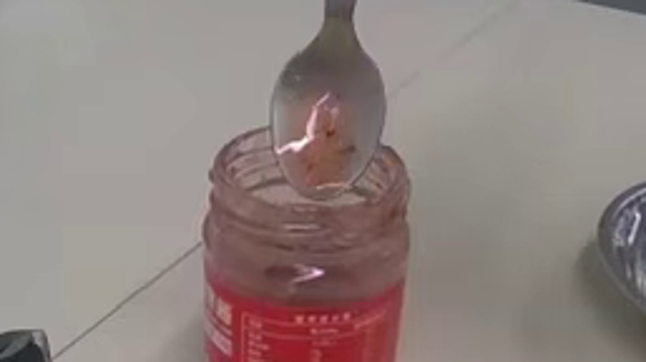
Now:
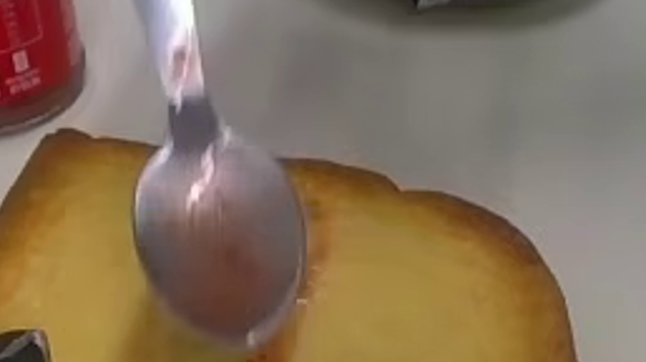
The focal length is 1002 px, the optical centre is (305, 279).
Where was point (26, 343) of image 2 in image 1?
on the gripper
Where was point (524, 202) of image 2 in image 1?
out of view
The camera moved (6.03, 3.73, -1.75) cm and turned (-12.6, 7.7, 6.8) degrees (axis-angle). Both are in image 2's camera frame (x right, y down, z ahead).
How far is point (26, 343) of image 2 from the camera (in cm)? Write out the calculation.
In image 1: it moves with the camera, so can't triangulate
Estimated depth ≈ 9.8 cm
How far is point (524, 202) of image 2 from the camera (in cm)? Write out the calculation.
In image 1: out of view, so can't triangulate
Estimated depth ≈ 26.9 cm
